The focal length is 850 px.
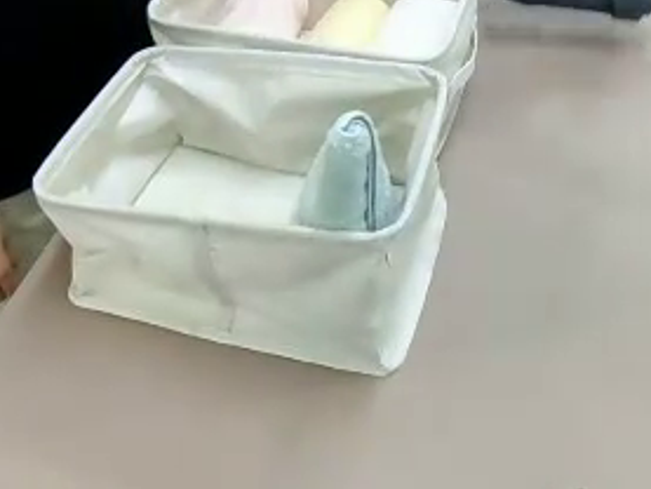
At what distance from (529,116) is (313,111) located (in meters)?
0.253

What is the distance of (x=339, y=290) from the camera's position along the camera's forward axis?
58.0 centimetres

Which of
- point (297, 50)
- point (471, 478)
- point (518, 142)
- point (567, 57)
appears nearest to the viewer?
point (471, 478)

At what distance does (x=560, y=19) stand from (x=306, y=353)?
59.0 cm

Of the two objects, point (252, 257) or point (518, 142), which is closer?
point (252, 257)

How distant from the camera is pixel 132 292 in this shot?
649 mm

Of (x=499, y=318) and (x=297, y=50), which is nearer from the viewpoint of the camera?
(x=499, y=318)

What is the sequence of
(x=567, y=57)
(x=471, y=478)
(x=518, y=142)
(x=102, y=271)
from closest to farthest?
(x=471, y=478), (x=102, y=271), (x=518, y=142), (x=567, y=57)

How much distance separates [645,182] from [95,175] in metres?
0.511

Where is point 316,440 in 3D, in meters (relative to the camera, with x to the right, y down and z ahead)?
(-0.006, 0.138, 0.589)

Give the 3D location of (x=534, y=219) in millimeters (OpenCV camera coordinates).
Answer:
(186, -23, 745)

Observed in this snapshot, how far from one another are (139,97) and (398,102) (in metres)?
0.231

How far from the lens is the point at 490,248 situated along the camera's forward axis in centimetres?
72.0

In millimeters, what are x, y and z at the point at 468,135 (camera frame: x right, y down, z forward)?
(141, -108, 828)

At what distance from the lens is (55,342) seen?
2.127 ft

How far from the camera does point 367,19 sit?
0.831 meters

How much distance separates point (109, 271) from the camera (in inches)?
25.26

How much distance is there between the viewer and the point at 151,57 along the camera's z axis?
2.422 ft

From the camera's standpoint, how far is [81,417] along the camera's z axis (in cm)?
59.8

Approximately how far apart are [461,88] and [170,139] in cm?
28.7

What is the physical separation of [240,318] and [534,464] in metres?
0.240

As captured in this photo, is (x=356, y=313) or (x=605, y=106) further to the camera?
(x=605, y=106)

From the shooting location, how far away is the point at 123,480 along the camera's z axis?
56.2 centimetres
